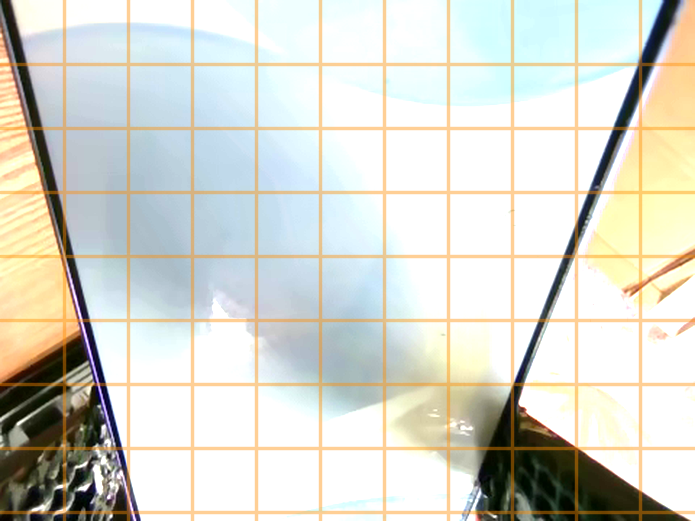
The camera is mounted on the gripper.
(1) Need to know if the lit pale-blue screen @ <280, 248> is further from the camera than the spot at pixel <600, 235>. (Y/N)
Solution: N
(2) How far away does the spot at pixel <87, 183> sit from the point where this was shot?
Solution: 6.2 cm
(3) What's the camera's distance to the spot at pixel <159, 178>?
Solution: 6.3 cm
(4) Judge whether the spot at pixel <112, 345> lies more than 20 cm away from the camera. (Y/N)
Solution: N
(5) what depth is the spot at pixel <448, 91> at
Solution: 6.0 cm
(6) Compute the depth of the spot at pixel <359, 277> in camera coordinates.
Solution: 7.1 cm
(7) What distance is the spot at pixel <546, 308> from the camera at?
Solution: 7.3 cm
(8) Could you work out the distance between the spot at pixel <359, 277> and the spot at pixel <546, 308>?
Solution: 2.9 cm
